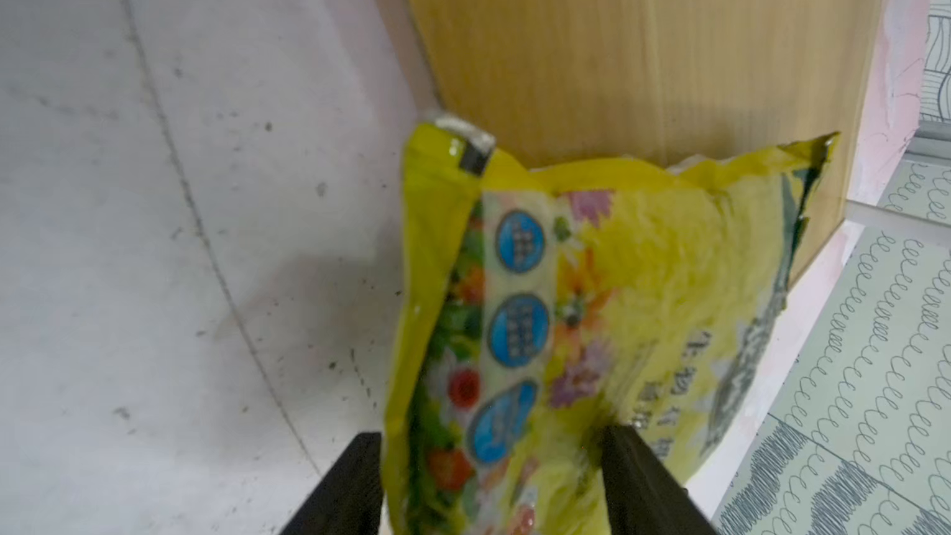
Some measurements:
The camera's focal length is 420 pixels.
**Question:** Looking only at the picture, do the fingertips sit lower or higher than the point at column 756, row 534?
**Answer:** In the picture, the fingertips appear higher than the point at column 756, row 534.

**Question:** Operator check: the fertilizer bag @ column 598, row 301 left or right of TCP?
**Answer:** Right for the fertilizer bag @ column 598, row 301.

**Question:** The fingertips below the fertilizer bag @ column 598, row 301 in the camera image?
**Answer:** Yes.

